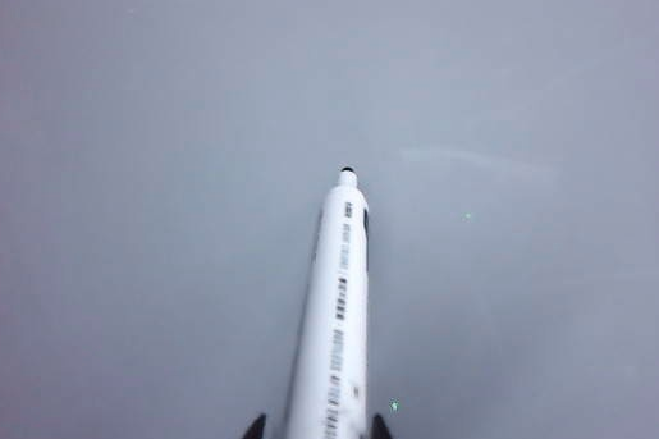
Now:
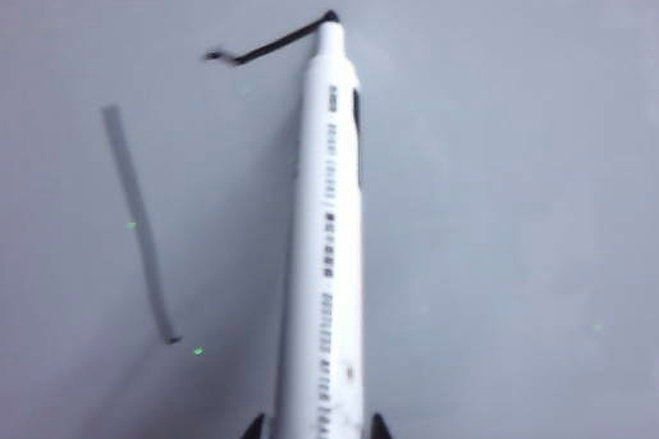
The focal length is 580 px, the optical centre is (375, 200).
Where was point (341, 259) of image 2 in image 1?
moved
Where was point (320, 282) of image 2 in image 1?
moved
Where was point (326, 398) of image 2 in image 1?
moved
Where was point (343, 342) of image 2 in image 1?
moved
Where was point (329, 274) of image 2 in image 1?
moved
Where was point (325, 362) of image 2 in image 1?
moved
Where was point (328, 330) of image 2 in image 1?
moved
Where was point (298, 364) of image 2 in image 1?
moved
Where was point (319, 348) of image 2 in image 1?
moved
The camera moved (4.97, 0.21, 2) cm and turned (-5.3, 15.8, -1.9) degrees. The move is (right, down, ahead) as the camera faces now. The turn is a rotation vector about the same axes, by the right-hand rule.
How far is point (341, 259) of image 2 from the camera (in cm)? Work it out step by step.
In image 1: it moved, so can't triangulate
Depth by eye ≈ 10.2 cm
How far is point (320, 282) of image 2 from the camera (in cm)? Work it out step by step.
In image 1: it moved, so can't triangulate
Depth by eye ≈ 9.9 cm
